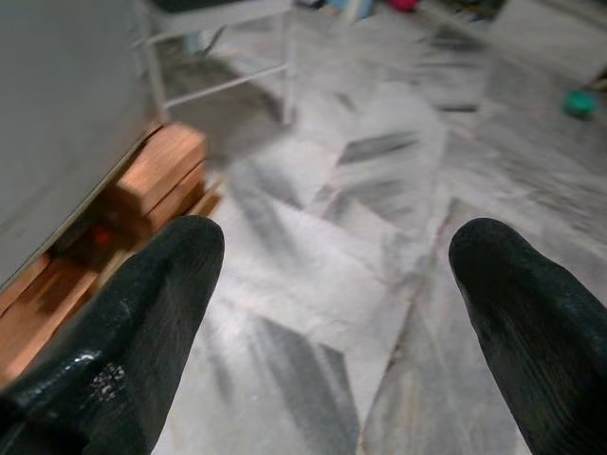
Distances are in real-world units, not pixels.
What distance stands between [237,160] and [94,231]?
41.4 centimetres

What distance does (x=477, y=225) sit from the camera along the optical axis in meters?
0.097

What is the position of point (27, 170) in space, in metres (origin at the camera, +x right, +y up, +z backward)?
(-0.363, 0.070, -0.502)

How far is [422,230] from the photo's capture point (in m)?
1.103

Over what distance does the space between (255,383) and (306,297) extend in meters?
0.223

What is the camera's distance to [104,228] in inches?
33.58

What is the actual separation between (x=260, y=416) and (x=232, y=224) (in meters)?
0.442

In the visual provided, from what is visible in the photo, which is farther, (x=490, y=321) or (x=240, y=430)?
(x=240, y=430)

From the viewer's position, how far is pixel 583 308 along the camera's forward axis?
6.3 cm

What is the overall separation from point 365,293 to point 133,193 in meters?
0.570

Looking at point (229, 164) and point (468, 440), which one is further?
point (229, 164)

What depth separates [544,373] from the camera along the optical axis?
6.6 centimetres

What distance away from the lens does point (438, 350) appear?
0.903 m

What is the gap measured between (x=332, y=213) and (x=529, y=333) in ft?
3.245

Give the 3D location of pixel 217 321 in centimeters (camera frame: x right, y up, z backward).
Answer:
(-18.4, -21.2, -82.4)

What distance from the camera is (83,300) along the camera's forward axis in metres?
0.731

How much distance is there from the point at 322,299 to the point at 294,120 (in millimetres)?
614

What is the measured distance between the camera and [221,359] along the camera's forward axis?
784 millimetres

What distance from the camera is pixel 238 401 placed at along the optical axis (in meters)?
0.750

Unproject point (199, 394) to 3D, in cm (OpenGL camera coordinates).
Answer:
(-20.1, -33.2, -74.0)

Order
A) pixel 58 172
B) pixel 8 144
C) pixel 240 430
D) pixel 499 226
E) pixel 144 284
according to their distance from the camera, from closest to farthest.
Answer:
pixel 144 284 < pixel 499 226 < pixel 8 144 < pixel 58 172 < pixel 240 430

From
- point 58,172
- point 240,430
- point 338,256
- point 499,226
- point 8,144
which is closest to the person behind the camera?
point 499,226

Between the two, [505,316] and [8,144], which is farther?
[8,144]
